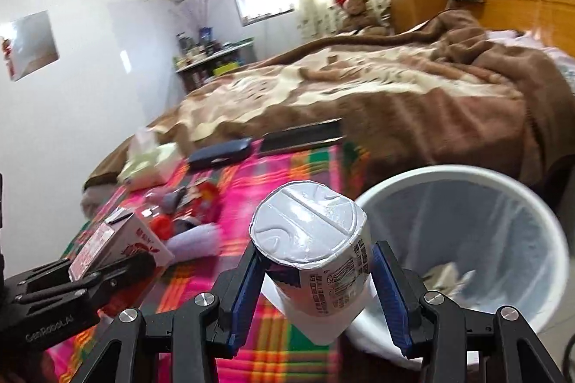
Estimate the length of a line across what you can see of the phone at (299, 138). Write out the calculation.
Physical size ≈ 14.8 cm
Edges: (260, 147), (342, 130)
Size in the image = √((342 − 260)² + (147 − 130)²) = 84 px
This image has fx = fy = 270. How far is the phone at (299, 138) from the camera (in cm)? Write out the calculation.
Distance = focal length × physical size ÷ size in the image = 270 × 14.8 ÷ 84 = 47.6 cm
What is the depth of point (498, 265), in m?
0.278
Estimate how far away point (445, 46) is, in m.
1.049
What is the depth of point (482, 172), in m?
0.277
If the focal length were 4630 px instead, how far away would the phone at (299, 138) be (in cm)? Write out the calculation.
Distance = focal length × physical size ÷ size in the image = 4630 × 14.8 ÷ 84 = 815.8 cm
